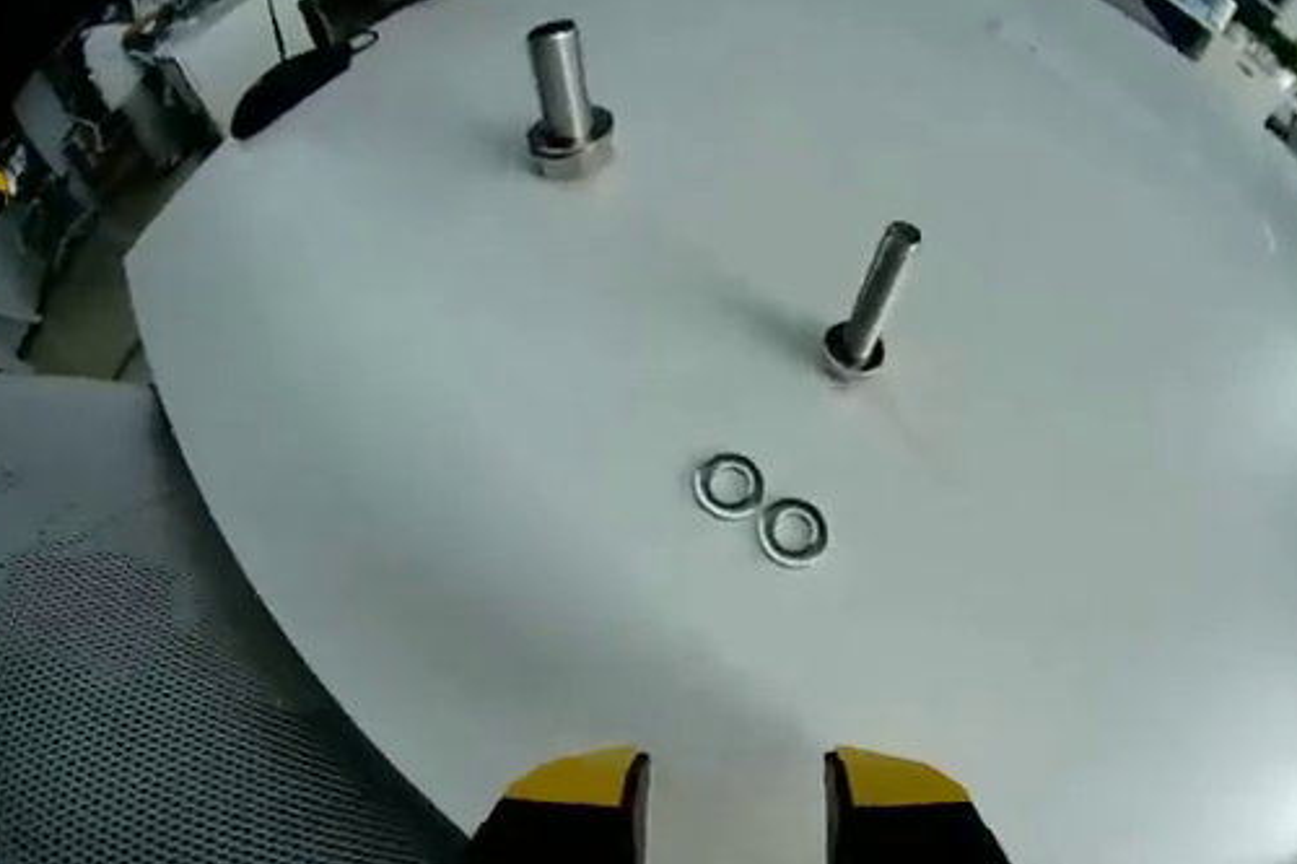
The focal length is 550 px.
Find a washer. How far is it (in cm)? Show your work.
Position in the image: (732, 509)
Opposite edges: (693, 486), (763, 486)
Size in pixels = 763 − 693 = 70 px
True size ≈ 2.0 cm
Distance from the camera = focal length × true size ÷ size in pixels = 550 × 2.0 ÷ 70 = 15.7 cm
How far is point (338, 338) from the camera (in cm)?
17.0
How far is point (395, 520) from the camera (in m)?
0.152
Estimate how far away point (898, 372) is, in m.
0.169
